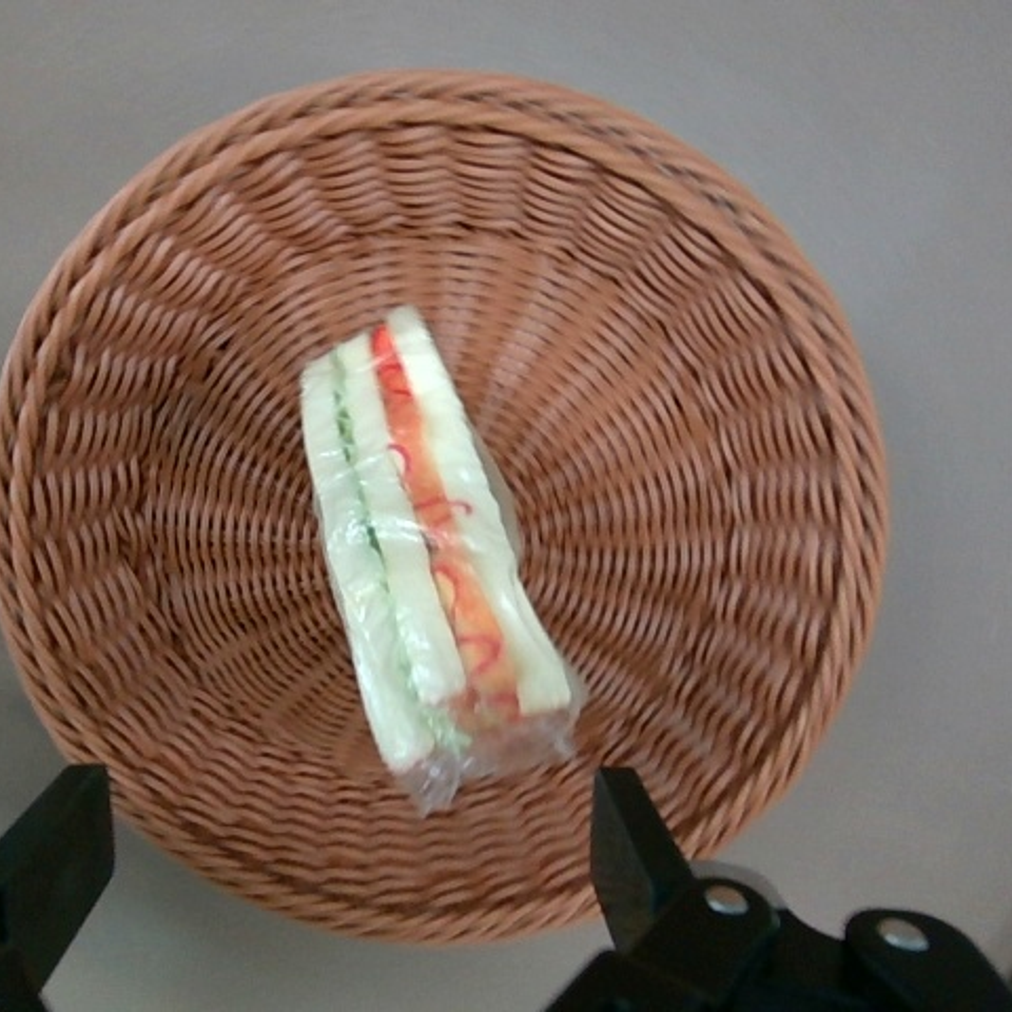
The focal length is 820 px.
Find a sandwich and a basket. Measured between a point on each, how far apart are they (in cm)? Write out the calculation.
Sandwich: at (424, 561), depth ≈ 21.8 cm
Basket: at (688, 422), depth ≈ 29.3 cm
Offset in the image plane ≈ 10.6 cm
Depth offset = 29.3 − 21.8 = 7.5 cm
Total distance = √(offset in the image plane² + depth offset²) = √(10.6² + 7.5²) = 13.0 cm
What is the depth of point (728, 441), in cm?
29.1
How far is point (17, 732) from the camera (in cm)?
35.4
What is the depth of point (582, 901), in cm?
29.6
